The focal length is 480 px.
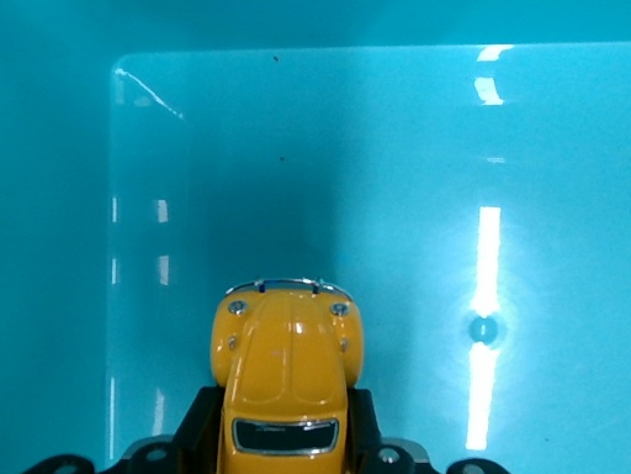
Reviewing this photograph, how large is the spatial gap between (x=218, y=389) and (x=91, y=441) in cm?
6.4

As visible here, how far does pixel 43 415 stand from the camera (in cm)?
15.6

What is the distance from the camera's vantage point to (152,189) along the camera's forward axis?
7.43 inches

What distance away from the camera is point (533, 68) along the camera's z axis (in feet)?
0.584

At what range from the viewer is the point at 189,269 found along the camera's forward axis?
0.188 meters

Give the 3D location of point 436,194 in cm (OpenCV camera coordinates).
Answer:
(4.6, -1.6, 18.1)

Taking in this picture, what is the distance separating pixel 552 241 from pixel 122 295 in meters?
0.167

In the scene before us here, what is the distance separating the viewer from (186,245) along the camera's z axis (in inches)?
7.40

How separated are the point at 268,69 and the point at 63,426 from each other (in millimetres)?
150

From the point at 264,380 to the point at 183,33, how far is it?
0.414 ft

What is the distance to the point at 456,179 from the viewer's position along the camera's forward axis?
0.181 m

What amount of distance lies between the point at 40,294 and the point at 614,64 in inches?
8.60

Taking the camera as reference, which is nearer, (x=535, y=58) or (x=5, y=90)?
(x=5, y=90)

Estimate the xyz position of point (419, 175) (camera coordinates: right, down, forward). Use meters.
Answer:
(0.040, -0.023, 0.182)

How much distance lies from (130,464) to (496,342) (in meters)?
0.132

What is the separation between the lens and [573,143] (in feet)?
0.582

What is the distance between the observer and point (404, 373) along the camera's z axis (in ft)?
0.599

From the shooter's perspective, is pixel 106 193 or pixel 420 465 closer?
pixel 420 465

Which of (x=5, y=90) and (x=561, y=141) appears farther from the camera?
(x=561, y=141)

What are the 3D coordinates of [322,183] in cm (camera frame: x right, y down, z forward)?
(0.3, -2.1, 18.4)

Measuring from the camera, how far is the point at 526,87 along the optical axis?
7.01 inches
